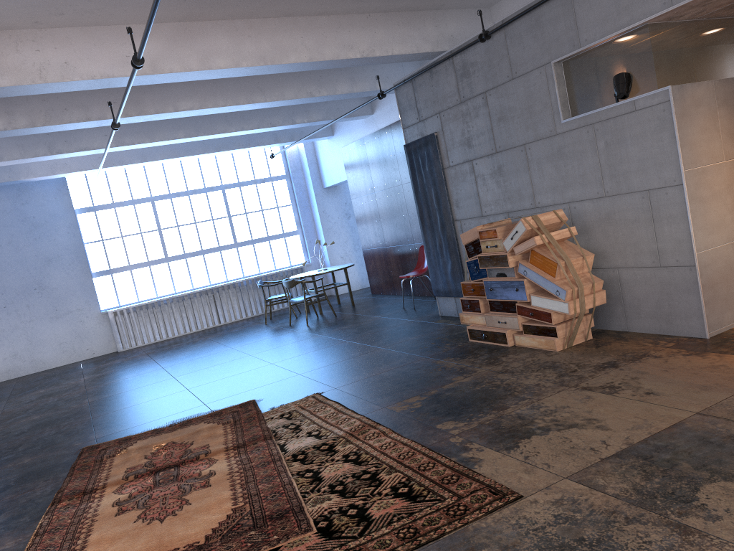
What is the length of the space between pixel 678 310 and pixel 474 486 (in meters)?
3.09

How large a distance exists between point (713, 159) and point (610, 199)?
931 mm

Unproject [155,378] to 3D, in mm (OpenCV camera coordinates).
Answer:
(-3414, 1272, 9077)

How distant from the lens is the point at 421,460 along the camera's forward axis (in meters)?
4.06

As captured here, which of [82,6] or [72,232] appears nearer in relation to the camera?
[82,6]

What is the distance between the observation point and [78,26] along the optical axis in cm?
614

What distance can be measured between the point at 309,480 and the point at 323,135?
10.4 m

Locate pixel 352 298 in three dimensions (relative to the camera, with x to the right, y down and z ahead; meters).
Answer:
(-0.82, 0.17, 12.50)

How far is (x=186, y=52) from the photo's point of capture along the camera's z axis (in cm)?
660

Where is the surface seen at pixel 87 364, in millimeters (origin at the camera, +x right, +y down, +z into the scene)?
(-5788, 1425, 11999)

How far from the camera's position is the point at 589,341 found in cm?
613

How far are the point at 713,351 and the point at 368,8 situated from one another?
525 centimetres

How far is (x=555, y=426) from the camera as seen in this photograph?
13.8ft

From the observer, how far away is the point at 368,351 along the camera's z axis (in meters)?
7.85

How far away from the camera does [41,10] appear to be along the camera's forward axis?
18.4 feet

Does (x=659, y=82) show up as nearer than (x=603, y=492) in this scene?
No

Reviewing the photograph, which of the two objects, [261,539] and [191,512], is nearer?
[261,539]

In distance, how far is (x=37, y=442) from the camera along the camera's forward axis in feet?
22.2

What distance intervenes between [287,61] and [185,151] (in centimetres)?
577

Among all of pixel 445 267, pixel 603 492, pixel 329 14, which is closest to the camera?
pixel 603 492

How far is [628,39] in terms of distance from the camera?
5.55 m

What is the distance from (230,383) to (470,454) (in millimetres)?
4397

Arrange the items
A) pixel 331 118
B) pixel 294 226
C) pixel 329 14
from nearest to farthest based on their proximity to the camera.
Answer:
pixel 329 14, pixel 331 118, pixel 294 226
